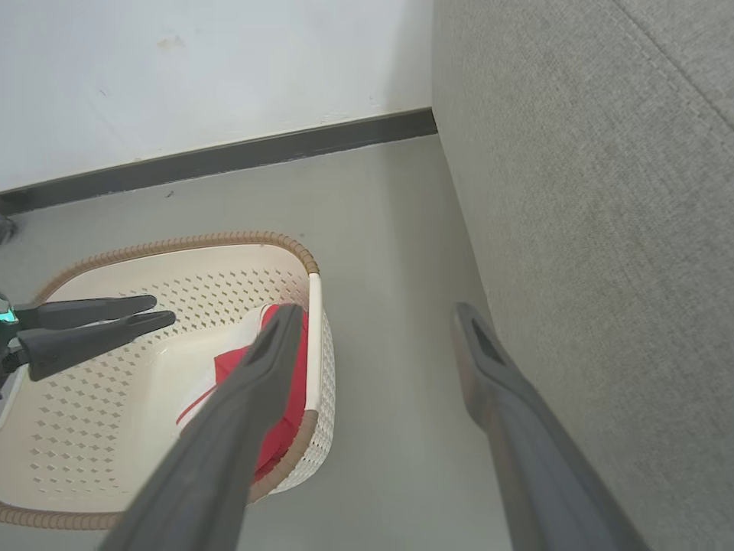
Query: What's the additional depth of the surface at 655,340 compared with the surface at 733,464? Give it in cm. Leave out the unit.
Result: 2.4
Query: what depth is the surface at 24,36 at
Give it in cm. Leave out the unit.
Result: 49.4
Query: Between the surface at 478,75 and the surface at 86,444, which is at greater depth?
Result: surface at 86,444
Query: How far away from the viewer does the surface at 164,29 sit? Give it in cm. Leave out the unit.
Result: 50.0
